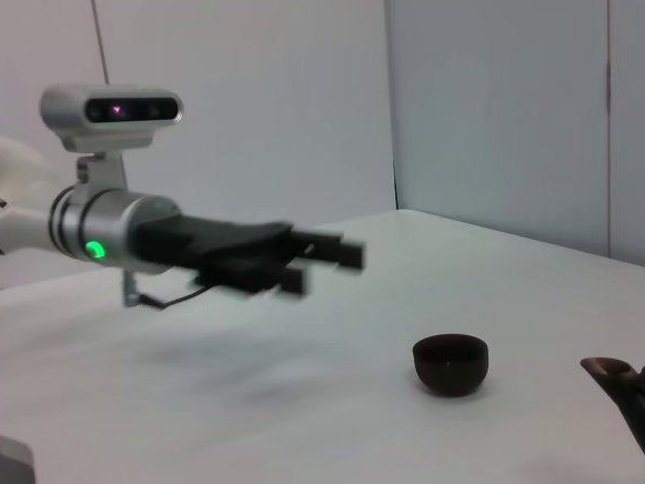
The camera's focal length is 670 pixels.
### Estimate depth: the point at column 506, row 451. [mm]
About 388 millimeters.

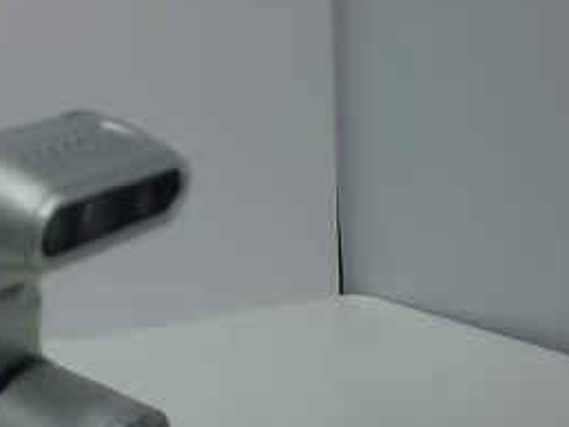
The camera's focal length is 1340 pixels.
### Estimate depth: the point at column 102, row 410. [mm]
About 416 millimeters.

